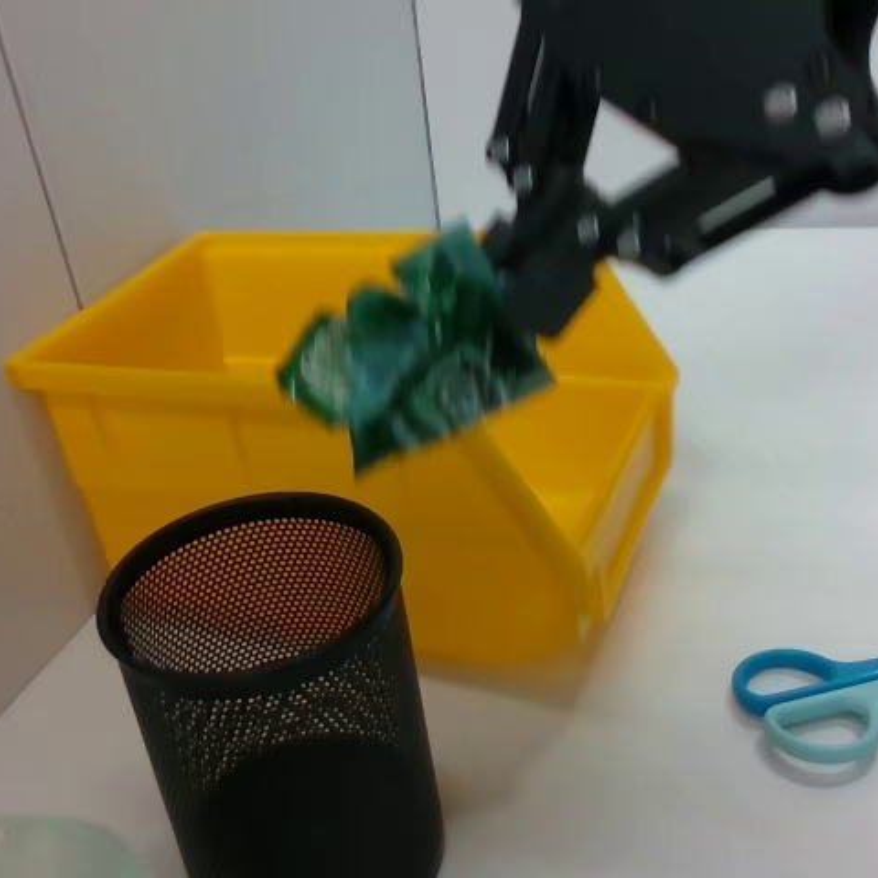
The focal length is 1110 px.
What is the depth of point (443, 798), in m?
0.352
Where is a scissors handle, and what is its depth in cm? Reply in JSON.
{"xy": [871, 703], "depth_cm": 34.8}
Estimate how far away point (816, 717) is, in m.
0.355
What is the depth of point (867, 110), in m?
0.198
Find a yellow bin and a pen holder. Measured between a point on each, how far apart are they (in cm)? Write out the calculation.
Yellow bin: at (516, 520), depth: about 34.5 cm
Pen holder: at (253, 621), depth: about 34.1 cm
Offset in the image plane: about 8.7 cm
Depth offset = 34.5 - 34.1 = 0.4 cm
Straight-line distance = sqrt(offset in the image plane^2 + depth offset^2) = sqrt(8.7^2 + 0.4^2) = 8.7 cm
